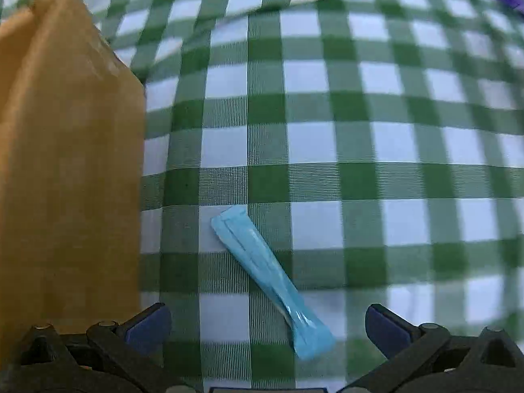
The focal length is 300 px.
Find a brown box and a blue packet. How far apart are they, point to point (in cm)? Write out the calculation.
Brown box: pixel (51, 110), depth ≈ 10.8 cm
Blue packet: pixel (234, 228), depth ≈ 18.0 cm
Offset across the image ≈ 10.3 cm
Depth offset = 18.0 - 10.8 = 7.2 cm
Total distance = √(offset across the image² + depth offset²) = √(10.3² + 7.2²) = 12.6 cm
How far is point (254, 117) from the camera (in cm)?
19.3
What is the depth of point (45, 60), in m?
0.096
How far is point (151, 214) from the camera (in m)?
0.189
